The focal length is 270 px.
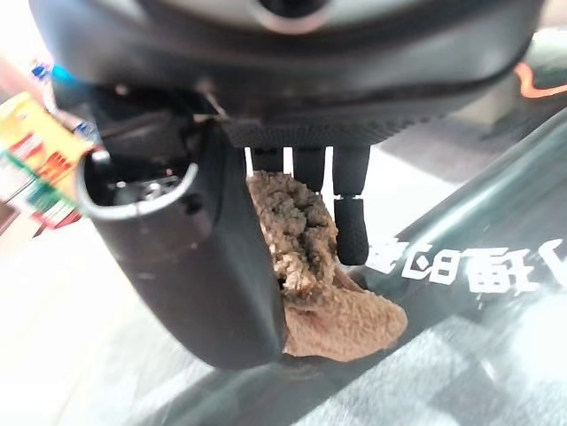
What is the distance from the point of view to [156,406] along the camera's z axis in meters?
0.168

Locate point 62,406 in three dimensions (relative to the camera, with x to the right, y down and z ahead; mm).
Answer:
(-169, 141, 201)

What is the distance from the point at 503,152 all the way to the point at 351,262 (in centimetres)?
13.0

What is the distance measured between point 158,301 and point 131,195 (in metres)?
0.025

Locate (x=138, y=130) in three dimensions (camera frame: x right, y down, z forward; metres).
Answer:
(-0.028, -0.018, 0.052)

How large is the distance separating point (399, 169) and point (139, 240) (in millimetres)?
198

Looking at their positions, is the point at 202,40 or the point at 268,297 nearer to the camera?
the point at 202,40

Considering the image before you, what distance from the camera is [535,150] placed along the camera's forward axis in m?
0.151

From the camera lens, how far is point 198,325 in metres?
0.067

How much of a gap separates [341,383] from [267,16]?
0.458ft

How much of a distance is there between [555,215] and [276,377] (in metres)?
0.156

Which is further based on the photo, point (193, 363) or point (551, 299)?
point (193, 363)

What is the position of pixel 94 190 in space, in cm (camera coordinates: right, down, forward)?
(-3.8, -0.6, 5.4)

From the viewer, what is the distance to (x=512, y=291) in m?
0.111

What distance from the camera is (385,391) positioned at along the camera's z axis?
116 mm

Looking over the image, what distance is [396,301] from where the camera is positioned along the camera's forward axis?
131mm

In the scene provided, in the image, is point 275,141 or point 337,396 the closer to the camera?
point 275,141

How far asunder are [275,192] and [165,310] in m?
0.070

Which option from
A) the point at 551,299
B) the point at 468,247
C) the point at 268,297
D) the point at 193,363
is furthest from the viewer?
the point at 193,363

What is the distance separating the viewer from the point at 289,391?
0.135 metres

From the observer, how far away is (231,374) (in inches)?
6.11

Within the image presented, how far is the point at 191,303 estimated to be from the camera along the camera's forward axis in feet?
0.203

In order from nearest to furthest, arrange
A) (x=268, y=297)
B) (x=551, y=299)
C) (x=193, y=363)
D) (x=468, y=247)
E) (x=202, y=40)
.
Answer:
(x=202, y=40), (x=268, y=297), (x=551, y=299), (x=468, y=247), (x=193, y=363)
